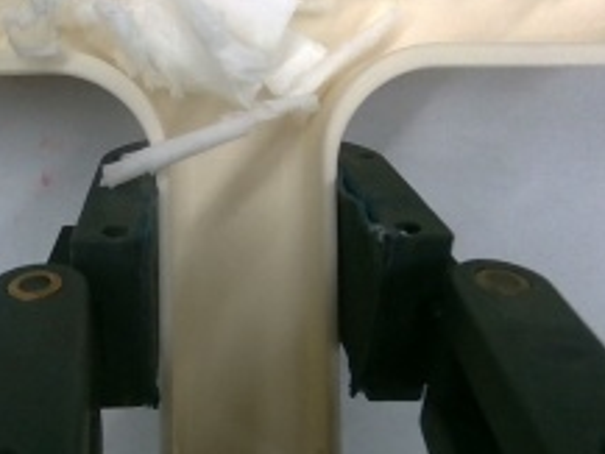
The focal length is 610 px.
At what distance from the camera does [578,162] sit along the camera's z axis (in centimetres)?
12.1

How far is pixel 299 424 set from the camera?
94 millimetres

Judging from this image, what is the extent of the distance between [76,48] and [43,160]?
3.1cm

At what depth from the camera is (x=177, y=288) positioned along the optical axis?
0.09m

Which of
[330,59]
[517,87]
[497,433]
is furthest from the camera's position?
[517,87]

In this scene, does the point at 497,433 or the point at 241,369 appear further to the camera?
the point at 241,369

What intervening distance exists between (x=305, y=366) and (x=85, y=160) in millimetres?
54

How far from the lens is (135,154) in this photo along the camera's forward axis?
8.6 cm

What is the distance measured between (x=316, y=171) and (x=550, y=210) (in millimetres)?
54

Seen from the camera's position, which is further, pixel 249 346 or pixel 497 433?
pixel 249 346

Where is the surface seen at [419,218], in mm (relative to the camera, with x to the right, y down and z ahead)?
(14, -1, 80)

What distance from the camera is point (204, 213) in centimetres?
9.5

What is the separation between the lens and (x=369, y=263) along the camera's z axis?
0.08 metres

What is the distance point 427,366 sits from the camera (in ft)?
0.27

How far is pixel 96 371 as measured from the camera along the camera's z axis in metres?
0.07

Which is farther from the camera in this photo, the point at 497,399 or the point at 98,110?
the point at 98,110

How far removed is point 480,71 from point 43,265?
83 mm

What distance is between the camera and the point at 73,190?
0.11 meters

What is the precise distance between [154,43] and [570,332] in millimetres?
62

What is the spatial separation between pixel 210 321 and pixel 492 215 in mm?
59

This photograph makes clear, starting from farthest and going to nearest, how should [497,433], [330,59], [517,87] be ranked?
1. [517,87]
2. [330,59]
3. [497,433]

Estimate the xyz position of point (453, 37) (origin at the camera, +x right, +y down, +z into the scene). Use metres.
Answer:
(0.022, -0.029, 0.097)

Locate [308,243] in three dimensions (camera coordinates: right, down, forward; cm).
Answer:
(0.0, 0.3, 9.6)
